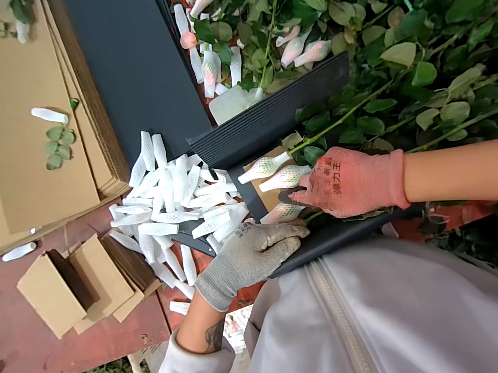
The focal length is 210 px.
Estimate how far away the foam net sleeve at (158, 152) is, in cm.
46.3
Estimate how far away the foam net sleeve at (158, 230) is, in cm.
45.2
